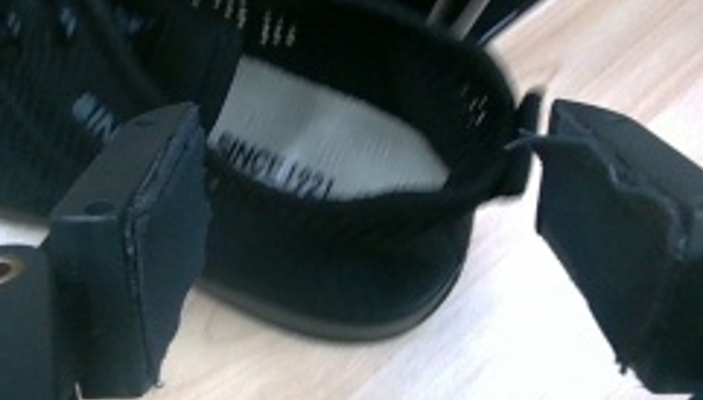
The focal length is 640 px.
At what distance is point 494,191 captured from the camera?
15.9cm

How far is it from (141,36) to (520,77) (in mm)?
153

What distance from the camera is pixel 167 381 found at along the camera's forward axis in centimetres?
21.9

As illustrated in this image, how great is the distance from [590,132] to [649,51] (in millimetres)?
205

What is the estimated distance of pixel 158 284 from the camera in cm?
8.2

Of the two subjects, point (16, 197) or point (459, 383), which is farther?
point (459, 383)

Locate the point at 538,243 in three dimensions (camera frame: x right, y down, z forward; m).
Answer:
(0.071, 0.016, 0.247)

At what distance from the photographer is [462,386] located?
0.762 ft

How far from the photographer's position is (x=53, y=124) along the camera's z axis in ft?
0.58

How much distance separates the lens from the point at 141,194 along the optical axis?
0.08m

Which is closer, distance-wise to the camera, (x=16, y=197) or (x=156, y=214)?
(x=156, y=214)

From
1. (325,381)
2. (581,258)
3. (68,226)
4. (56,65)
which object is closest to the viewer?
(68,226)

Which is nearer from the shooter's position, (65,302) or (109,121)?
(65,302)

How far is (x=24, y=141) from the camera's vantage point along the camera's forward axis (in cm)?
17.8

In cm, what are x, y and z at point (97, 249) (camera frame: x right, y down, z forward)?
(-2.9, 0.6, 7.3)

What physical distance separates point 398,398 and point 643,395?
3.61 inches

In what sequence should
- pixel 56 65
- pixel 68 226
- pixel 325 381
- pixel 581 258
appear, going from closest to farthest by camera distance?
pixel 68 226, pixel 581 258, pixel 56 65, pixel 325 381

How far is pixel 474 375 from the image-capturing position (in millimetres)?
234

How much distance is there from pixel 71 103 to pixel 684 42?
248 mm

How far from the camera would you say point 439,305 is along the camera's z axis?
234 millimetres

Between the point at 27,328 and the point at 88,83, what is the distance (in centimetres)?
12.8

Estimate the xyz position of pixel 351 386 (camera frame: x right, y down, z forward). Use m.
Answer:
(0.000, 0.065, 0.227)
